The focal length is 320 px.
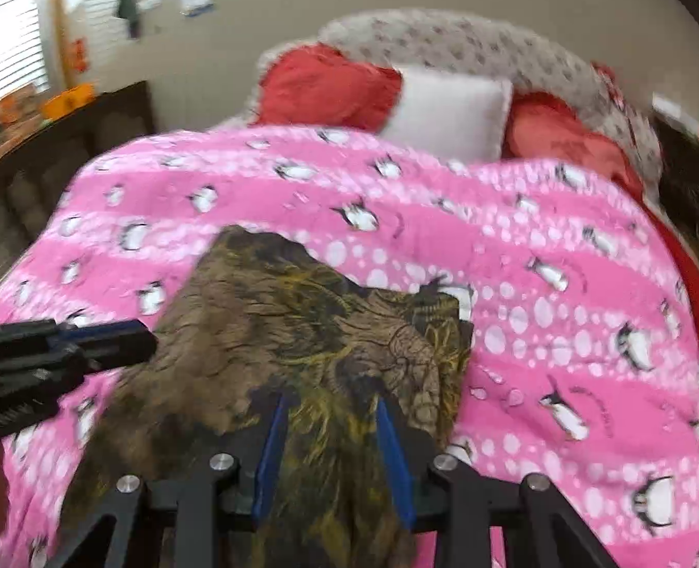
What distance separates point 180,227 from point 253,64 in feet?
3.91

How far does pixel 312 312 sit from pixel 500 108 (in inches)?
30.63

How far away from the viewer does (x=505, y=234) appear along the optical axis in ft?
1.05

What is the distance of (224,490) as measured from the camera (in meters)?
0.06

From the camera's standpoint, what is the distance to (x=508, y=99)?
0.67 m

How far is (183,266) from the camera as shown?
0.31 metres

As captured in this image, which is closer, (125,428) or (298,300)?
(125,428)

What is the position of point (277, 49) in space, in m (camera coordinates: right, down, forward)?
(-0.229, -0.828, 0.861)

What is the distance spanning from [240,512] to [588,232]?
0.42m

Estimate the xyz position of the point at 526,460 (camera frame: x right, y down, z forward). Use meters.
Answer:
(0.130, 0.121, 0.175)

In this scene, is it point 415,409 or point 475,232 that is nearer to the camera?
point 415,409

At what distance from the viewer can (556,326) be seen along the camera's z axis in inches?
9.37

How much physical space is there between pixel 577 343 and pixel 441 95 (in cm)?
68.1

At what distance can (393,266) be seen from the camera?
28.9 cm

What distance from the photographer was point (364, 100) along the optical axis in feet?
2.25

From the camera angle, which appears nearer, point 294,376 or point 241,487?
point 241,487

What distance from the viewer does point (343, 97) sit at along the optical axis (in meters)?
0.69

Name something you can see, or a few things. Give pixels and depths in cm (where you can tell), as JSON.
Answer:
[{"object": "dark wooden cabinet", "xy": [63, 132]}, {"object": "white pillow", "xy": [445, 107], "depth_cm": 66.5}, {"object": "pink penguin bedspread", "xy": [548, 288], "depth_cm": 25.9}]
